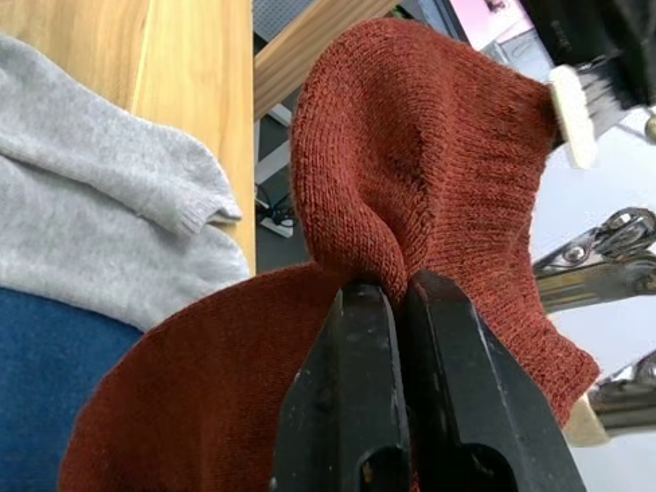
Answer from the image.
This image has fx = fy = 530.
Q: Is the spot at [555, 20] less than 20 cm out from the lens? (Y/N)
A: Y
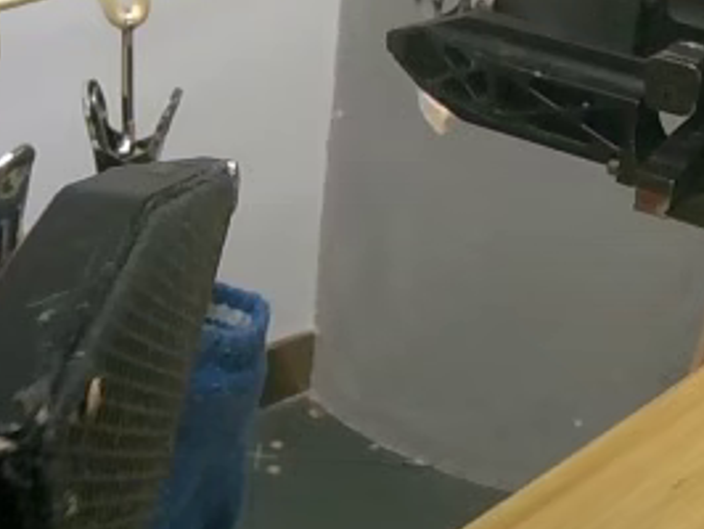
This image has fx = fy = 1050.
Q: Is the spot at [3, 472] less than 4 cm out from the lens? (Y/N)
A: N
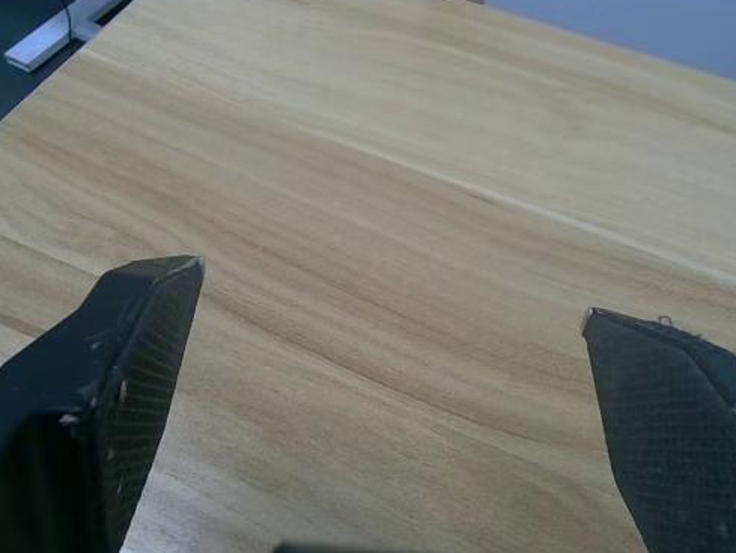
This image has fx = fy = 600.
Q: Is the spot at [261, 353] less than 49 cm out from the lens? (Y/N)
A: Y
